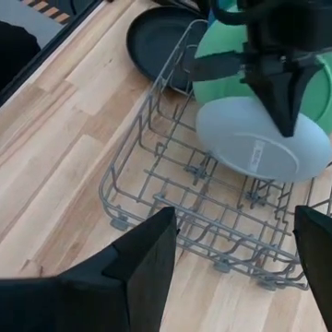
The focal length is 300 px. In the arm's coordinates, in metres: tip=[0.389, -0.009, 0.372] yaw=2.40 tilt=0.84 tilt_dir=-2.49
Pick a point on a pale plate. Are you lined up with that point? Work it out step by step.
Pale plate: at (260, 151)
Going straight down, the gripper lands at: (162, 290)
Gap right in the image ~ 0.099 m
Gap up in the image ~ 0.153 m
Image right, in the arm's axes = (cos(yaw), sin(yaw)) = (cos(2.40), sin(2.40)) = (-0.737, 0.675)
Image up, in the arm's axes = (-sin(yaw), cos(yaw)) = (-0.675, -0.737)
Move = gap right * image right + gap up * image up = 0.099 * (-0.737, 0.675) + 0.153 * (-0.675, -0.737) = (-0.176, -0.046) m
Target = tip + move = (0.389, -0.009) + (-0.176, -0.046) = (0.213, -0.055) m
Length of the move = sqrt((-0.176)**2 + (-0.046)**2) = 0.182 m
Lined up (within 0.02 m)? 0.182 >= 0.02, so no
